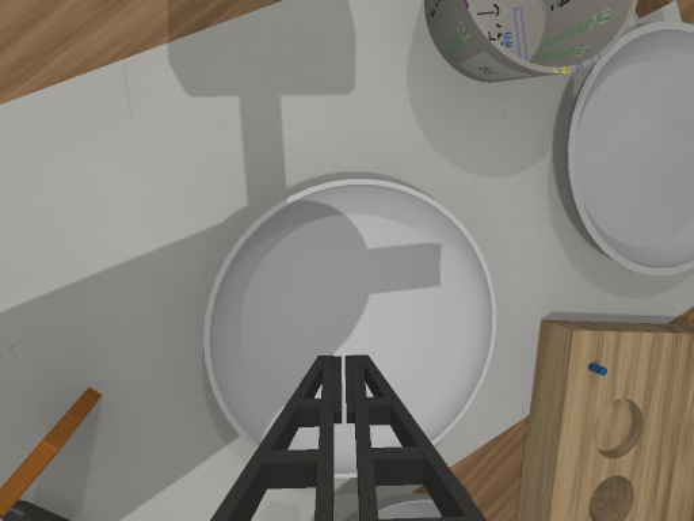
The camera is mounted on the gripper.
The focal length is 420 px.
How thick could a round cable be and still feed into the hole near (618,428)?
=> About 1.5 inches.
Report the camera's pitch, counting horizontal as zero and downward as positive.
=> About 74 deg.
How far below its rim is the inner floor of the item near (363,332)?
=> About 0.7 inches.
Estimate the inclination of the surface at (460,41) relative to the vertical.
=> About 13 deg.
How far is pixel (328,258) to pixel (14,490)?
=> About 6.2 inches.
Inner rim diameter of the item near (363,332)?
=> About 5.9 inches.
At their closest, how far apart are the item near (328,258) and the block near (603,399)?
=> About 1.9 inches.
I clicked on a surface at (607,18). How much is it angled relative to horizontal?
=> About 77 deg.
